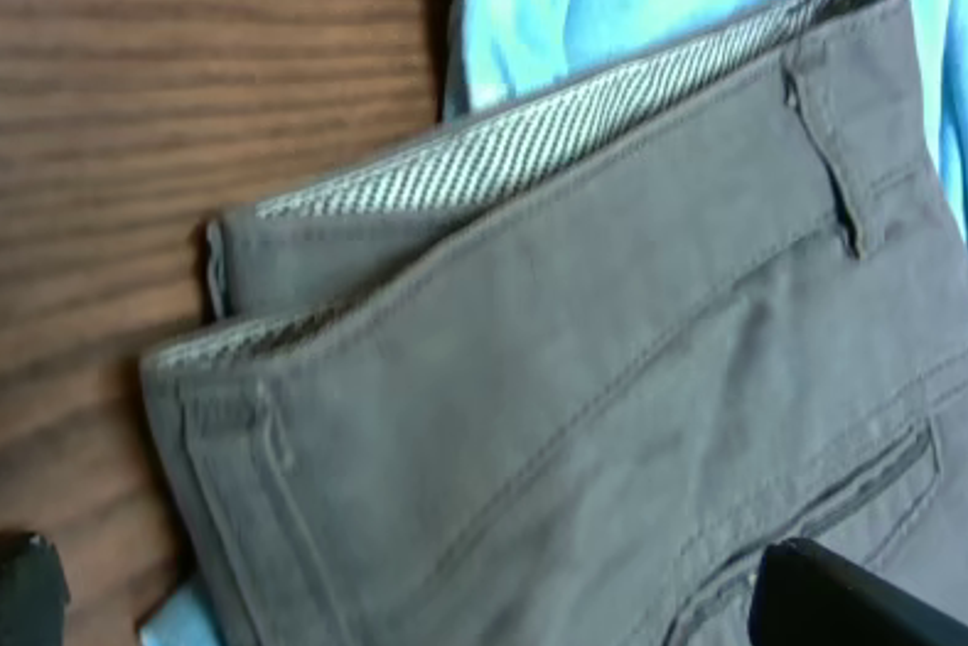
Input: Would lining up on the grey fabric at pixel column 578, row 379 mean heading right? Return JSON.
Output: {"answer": true}
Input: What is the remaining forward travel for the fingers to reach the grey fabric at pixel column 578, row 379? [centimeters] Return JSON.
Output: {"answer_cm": 4.6}
